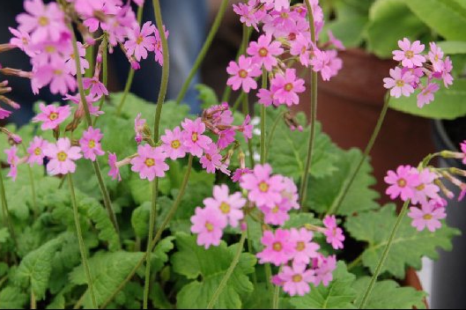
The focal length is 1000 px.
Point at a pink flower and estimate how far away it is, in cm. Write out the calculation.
Pixel: (208, 226)
Edges: (204, 208), (210, 245)
Size in pixels = √((210 − 204)² + (245 − 208)²) = 37 px
Actual size ≈ 2.0 cm
Depth = focal length × actual size ÷ size in pixels = 1000 × 2.0 ÷ 37 = 54.1 cm
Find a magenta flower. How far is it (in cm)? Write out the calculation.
Pixel: (226, 204)
Edges: (213, 192), (242, 218)
Size in pixels = √((242 − 213)² + (218 − 192)²) = 39 px
Actual size ≈ 2.1 cm
Depth = focal length × actual size ÷ size in pixels = 1000 × 2.1 ÷ 39 = 53.8 cm
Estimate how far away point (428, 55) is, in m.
0.65
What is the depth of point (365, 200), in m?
0.89
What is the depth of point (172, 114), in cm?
88.0
